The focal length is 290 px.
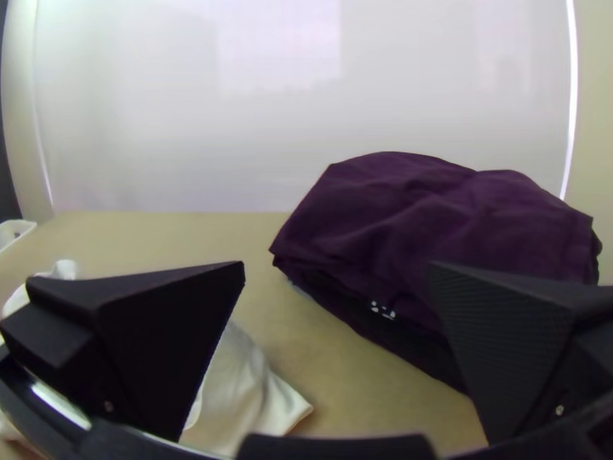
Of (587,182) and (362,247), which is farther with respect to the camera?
(587,182)

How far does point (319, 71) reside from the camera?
552mm

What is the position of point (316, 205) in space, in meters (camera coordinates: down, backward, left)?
(-0.023, -0.282, -0.009)

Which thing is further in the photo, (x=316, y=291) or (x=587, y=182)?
(x=587, y=182)

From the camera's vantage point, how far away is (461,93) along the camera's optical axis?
0.515m

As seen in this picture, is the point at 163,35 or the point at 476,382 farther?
the point at 163,35

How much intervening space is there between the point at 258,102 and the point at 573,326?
0.667m

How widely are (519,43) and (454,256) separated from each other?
2.043 feet

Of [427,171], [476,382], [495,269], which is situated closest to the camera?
[476,382]

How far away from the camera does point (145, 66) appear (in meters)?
0.608

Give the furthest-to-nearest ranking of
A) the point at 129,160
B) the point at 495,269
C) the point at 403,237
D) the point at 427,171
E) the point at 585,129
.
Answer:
the point at 129,160, the point at 585,129, the point at 427,171, the point at 403,237, the point at 495,269

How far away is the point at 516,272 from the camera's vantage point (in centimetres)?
15.2

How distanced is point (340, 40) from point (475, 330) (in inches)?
24.09

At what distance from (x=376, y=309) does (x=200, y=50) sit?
26.32 inches

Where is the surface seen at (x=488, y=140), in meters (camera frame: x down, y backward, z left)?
(-0.196, -0.551, -0.413)

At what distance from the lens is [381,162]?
315 mm

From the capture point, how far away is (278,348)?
282mm

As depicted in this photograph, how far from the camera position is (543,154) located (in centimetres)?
53.3

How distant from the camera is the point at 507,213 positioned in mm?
185

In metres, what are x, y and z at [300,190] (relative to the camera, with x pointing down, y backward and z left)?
(-0.093, -0.684, 0.013)

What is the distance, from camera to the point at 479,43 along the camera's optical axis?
451mm

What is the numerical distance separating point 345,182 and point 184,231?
1.272 ft

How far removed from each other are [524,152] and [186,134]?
0.847m
